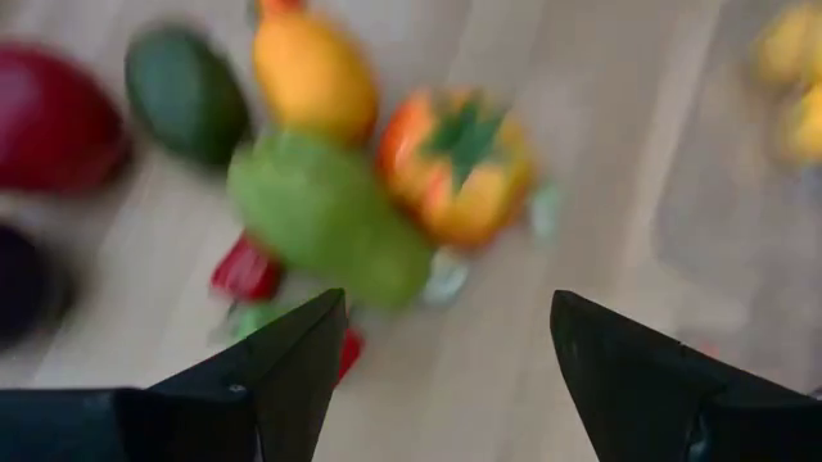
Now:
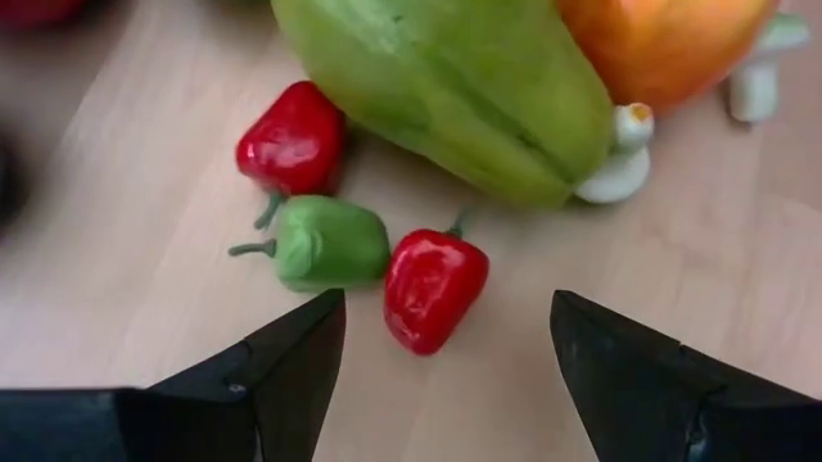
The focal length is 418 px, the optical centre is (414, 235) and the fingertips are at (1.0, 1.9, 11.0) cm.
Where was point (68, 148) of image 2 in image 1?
[102, 259]
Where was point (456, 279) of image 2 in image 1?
[345, 349]
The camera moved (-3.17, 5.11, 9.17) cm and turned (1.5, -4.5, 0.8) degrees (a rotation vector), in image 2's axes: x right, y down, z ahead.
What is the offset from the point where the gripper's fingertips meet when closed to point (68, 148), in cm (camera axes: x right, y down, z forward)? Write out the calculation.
In image 1: (102, 259)
Lens distortion: small
Without the rotation = (102, 259) rotated by (-1.5, 4.5, -0.8) degrees = (150, 272)
Parallax in y = 272 - 148 = 124 px
Pixels from centre = 272 - 235 = 37 px
Depth = (focal length × move down - pixels from centre × move ahead) / parallax = (418 × 5.11 - 37 × 9.17) / 124 = (2135.98 - 339.29) / 124 = 1796.69 / 124 = 14.5 cm
Right of the camera ≈ -12.2 cm
Down from the camera ≈ -3.1 cm
Offset = (right, down, depth) - fingertips = (-12.2, -3.1, 14.5) - (1.0, 1.9, 11.0) = (-13.2, -5.0, 3.5) cm
Between the fingers? no
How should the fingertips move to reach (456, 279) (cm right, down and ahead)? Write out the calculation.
In image 1: (345, 349)
Lens distortion: small
Without the rotation = (345, 349) rotated by (-1.5, 4.5, -0.8) degrees = (380, 360)
Parallax in y = 360 - 279 = 81 px
Pixels from centre = 360 - 235 = 125 px
Depth = (focal length × move down - pixels from centre × move ahead) / parallax = (418 × 5.11 - 125 × 9.17) / 81 = (2135.98 - 1146.25) / 81 = 989.73 / 81 = 12.2 cm
Right of the camera = (x - centre x) × depth / focal length = (456 - 414) × 12.2 / 418 = 1.2 cm
Down from the camera = (y - centre y) × depth / focal length = (279 - 235) × 12.2 / 418 = 1.3 cm
Offset = (right, down, depth) - fingertips = (1.2, 1.3, 12.2) - (1.0, 1.9, 11.0) = (0.2, -0.6, 1.2) cm
Between the fingers? maybe
